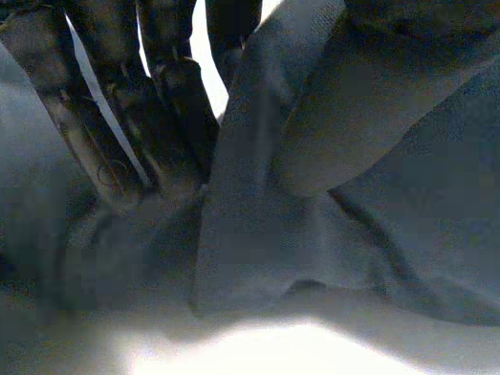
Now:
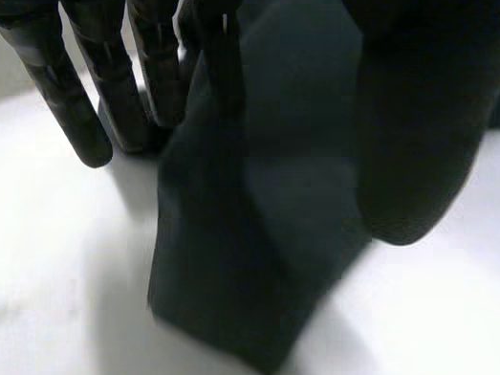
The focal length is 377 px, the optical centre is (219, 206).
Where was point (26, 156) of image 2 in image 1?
out of view
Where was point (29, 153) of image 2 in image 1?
out of view
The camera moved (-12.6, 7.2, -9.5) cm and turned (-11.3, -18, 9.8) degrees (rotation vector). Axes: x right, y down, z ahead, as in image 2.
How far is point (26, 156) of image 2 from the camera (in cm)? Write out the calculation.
In image 1: out of view, so can't triangulate
Depth by eye ~ 41.0 cm
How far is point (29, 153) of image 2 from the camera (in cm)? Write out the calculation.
In image 1: out of view, so can't triangulate
Depth by eye ~ 41.3 cm
